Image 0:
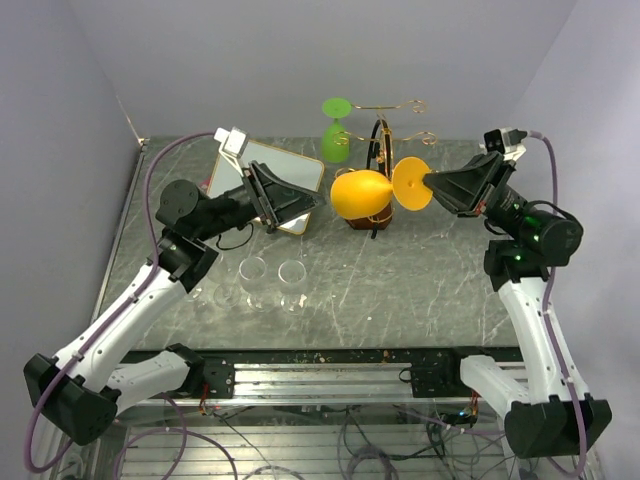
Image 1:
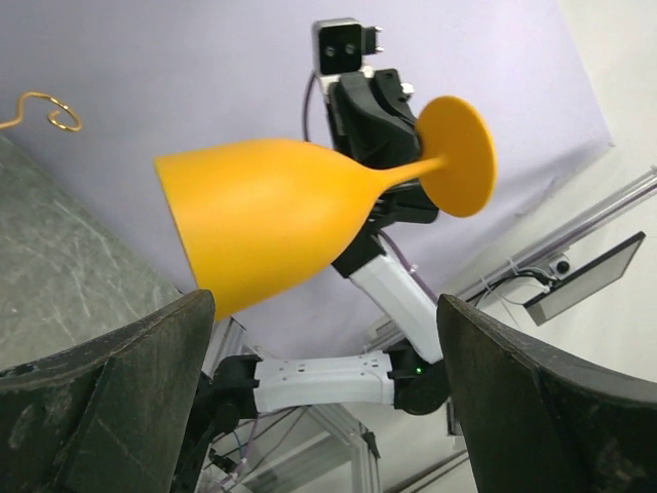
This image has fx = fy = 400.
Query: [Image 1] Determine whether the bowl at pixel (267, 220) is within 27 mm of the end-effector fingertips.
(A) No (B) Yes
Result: (A)
